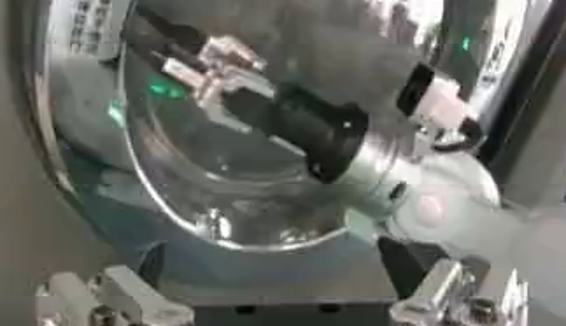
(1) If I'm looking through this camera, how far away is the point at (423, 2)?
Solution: Looks like 61.9 centimeters.
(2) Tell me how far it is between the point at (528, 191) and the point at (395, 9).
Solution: Roughly 35.7 centimeters in a straight line.
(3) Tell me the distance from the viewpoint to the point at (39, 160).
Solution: Around 53.6 centimeters.
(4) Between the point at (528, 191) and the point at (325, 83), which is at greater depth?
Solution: The point at (528, 191) is farther.
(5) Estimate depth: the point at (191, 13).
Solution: It's 53.4 centimeters away.
